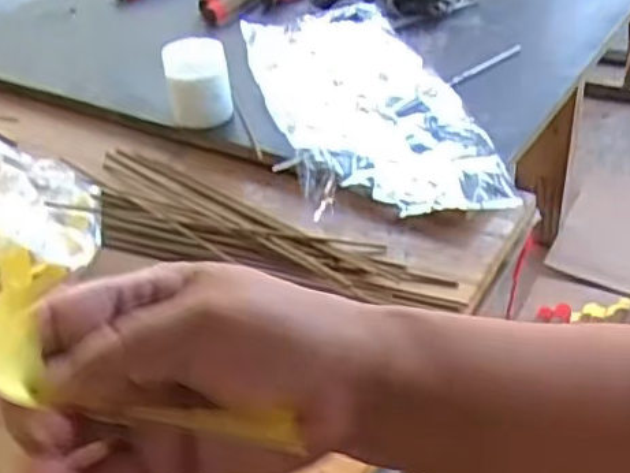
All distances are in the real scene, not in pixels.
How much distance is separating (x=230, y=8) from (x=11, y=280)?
0.531m

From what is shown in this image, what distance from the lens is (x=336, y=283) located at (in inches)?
21.83

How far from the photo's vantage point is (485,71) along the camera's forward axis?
0.774 m

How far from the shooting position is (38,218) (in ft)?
1.872

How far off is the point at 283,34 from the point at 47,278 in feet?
1.303

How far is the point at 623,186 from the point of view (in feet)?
4.218

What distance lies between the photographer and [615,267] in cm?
114.4

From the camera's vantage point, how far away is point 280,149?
665mm

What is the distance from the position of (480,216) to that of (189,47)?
0.310 m

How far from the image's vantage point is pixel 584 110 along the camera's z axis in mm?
1545

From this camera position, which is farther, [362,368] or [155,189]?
[155,189]

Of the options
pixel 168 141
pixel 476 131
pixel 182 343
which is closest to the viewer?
pixel 182 343

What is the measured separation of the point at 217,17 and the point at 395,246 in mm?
467

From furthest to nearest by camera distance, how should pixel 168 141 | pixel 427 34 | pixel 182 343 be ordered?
1. pixel 427 34
2. pixel 168 141
3. pixel 182 343

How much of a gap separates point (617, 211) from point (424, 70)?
0.603 meters

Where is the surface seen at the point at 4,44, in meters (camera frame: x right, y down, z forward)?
(-0.367, -0.229, 0.957)

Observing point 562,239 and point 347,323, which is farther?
point 562,239

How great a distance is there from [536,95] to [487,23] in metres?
0.174

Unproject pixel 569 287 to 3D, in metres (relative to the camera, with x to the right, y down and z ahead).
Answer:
(0.380, 0.077, 1.129)

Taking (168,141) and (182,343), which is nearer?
(182,343)

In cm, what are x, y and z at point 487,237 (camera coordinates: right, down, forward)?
(13.4, 0.1, 59.1)

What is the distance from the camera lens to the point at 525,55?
0.804 metres

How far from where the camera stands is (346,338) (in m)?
0.259
